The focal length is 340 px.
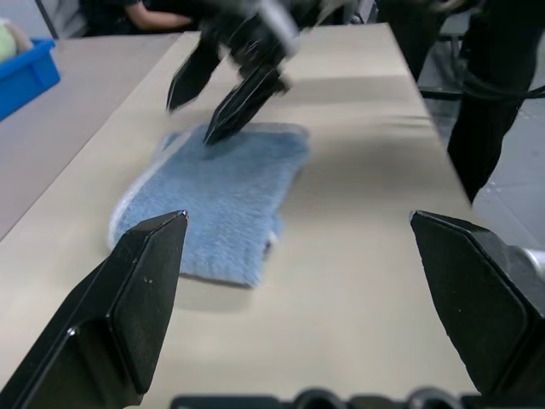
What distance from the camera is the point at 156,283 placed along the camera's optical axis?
0.077 m

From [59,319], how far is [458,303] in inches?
3.30

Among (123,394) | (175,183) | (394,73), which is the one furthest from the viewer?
(394,73)

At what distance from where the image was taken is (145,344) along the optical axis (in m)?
0.070

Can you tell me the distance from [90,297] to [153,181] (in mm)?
239

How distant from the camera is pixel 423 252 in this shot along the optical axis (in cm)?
9.7

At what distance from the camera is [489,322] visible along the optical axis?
6.8 centimetres

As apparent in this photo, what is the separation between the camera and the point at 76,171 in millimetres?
342

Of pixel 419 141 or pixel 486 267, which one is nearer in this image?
pixel 486 267

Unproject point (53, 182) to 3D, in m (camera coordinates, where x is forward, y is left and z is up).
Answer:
(0.334, 0.219, 0.024)

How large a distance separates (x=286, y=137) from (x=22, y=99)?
413 mm

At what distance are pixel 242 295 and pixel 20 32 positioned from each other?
21.41 inches

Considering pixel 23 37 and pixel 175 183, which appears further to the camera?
pixel 23 37

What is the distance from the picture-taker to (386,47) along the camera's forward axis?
0.531 metres

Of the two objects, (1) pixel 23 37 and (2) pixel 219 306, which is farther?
(1) pixel 23 37

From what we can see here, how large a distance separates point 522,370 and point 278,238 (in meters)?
0.185

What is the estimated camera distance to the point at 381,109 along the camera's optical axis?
0.380 m

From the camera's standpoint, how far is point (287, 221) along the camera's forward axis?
0.252 metres

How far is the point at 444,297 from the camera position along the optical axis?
0.279 feet

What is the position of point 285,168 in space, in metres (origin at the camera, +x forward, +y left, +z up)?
(0.285, -0.012, 0.032)

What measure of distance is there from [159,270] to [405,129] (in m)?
0.328

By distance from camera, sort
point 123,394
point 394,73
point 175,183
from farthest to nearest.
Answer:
point 394,73, point 175,183, point 123,394

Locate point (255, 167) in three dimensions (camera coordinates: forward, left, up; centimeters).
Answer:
(28.6, 1.3, 3.3)
